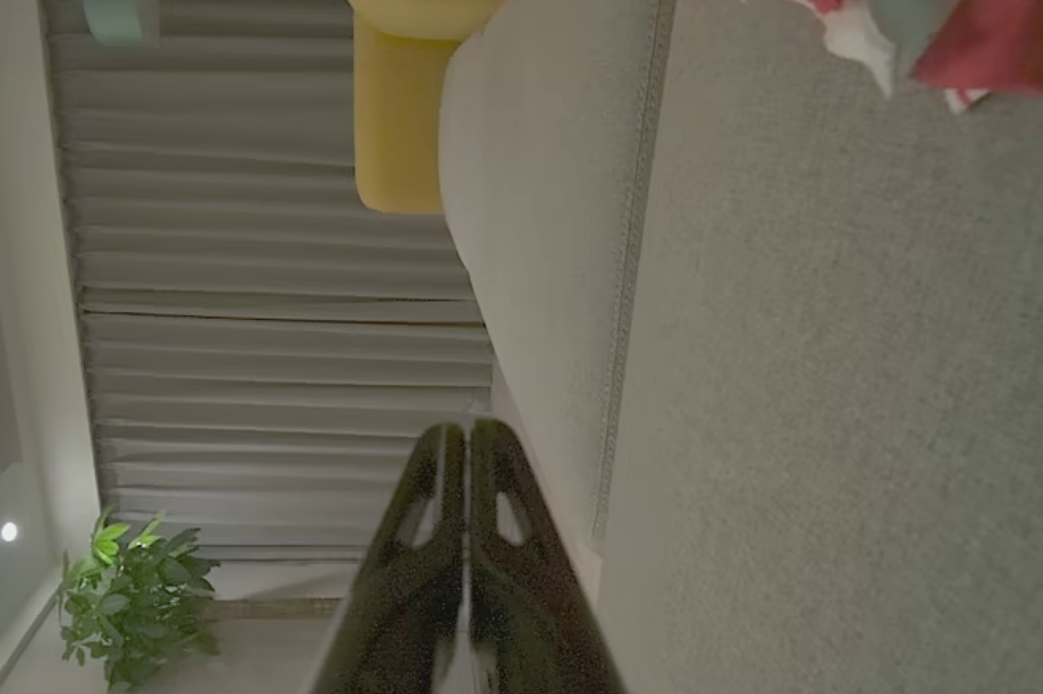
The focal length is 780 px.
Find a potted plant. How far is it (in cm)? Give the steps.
Location: (137, 590)
Endpoints: (65, 657), (202, 557)
Apparent span = √((202 − 65)² + (657 − 557)²) = 170 px
True span ≈ 77.4 cm
Distance = focal length × true span ÷ apparent span = 780 × 77.4 ÷ 170 = 355.1 cm
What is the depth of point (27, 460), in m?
4.00
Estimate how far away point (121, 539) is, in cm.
356.5
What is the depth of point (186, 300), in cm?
382.6
